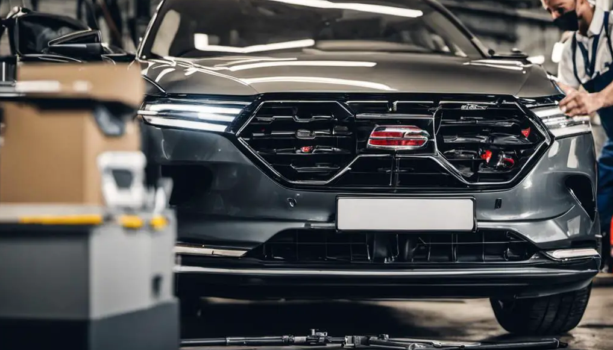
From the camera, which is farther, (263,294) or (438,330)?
(438,330)

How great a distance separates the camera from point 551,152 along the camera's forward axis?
12.9 ft

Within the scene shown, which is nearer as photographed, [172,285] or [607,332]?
[172,285]

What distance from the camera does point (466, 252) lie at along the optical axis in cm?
384

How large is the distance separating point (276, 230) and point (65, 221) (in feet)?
5.14

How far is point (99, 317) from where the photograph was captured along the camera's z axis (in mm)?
2189

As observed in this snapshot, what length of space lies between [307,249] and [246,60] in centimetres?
91

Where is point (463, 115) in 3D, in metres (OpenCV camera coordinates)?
(0.61, -0.23, 3.91)

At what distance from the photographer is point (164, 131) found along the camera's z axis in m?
3.76

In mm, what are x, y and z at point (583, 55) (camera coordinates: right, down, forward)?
(1420, -611, 5150)

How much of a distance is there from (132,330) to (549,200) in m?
2.12

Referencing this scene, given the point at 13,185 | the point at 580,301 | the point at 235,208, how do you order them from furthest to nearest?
the point at 580,301 > the point at 235,208 > the point at 13,185

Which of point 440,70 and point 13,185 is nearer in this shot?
point 13,185

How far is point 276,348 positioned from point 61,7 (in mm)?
15242

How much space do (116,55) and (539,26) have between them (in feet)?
59.2

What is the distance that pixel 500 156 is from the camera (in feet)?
12.9

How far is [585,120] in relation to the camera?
4.15m

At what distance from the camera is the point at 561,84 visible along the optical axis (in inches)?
178

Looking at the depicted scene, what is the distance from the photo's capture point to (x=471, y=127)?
390cm

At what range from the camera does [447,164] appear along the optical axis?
3.81m

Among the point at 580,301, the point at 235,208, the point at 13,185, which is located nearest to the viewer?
the point at 13,185

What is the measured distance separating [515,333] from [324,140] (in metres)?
1.52

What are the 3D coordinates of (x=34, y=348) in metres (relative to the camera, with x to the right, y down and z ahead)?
(-0.66, 0.42, 2.44)
